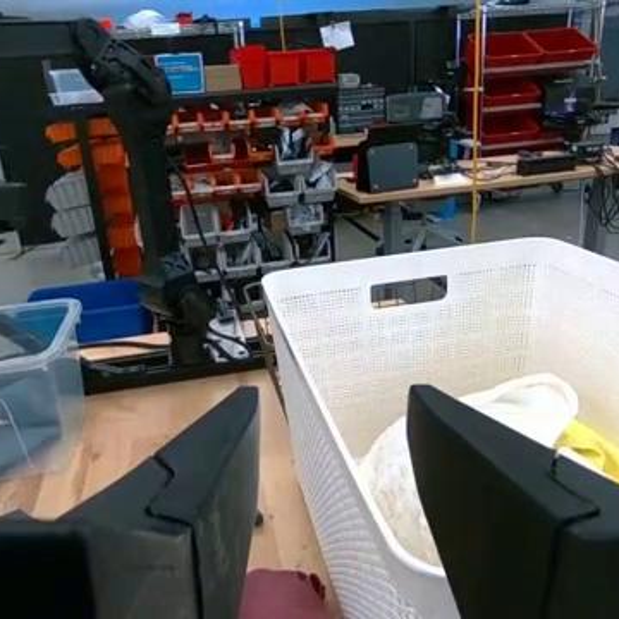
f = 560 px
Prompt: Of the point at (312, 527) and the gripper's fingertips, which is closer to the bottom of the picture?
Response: the point at (312, 527)

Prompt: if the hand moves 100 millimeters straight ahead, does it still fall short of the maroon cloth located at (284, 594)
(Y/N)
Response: Y

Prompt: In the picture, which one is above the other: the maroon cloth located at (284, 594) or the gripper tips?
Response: the gripper tips

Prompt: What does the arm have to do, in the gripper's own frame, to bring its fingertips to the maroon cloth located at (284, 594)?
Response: left 6 millimeters, down 284 millimeters, forward 216 millimeters

